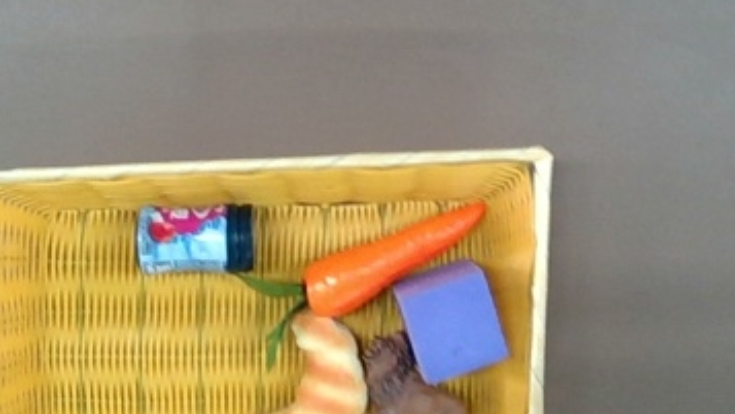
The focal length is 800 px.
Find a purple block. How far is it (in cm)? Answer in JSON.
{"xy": [451, 320], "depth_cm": 54.2}
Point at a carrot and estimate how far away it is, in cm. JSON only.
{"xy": [394, 262], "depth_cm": 55.7}
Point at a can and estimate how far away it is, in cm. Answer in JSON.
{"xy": [194, 237], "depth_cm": 53.6}
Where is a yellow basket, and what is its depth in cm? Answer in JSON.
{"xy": [58, 361], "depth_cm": 58.9}
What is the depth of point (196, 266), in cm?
53.9
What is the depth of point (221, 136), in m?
0.58
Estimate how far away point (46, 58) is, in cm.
57.4
